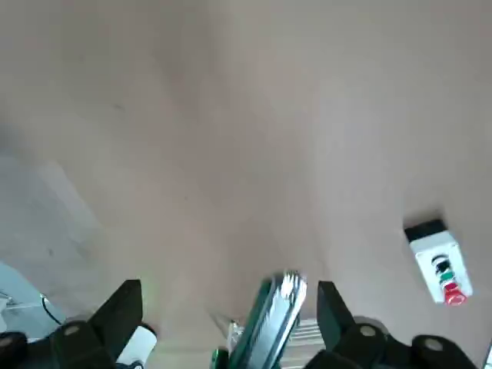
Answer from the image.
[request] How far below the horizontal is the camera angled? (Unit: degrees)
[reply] 57
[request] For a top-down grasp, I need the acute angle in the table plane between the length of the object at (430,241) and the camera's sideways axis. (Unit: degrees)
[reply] 59
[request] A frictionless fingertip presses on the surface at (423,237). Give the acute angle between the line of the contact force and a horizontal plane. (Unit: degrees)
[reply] 4
